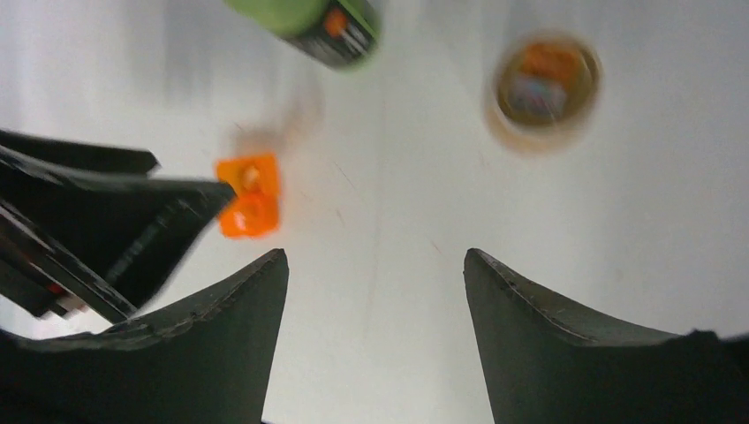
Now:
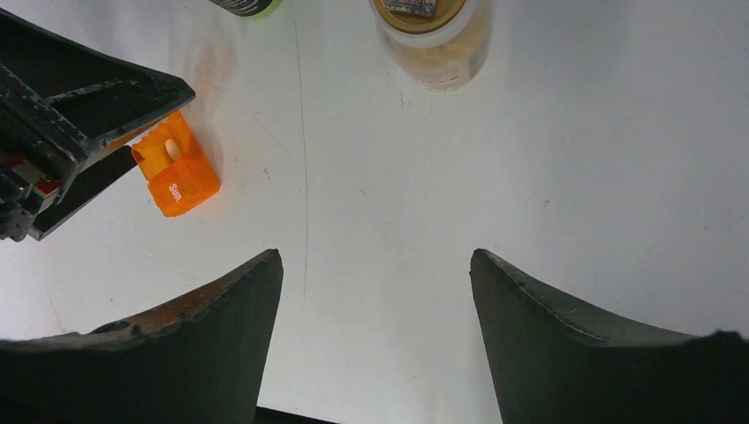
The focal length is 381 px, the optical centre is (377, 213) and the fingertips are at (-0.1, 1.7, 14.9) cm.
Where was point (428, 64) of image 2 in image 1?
[517, 141]
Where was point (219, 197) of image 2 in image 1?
[289, 230]
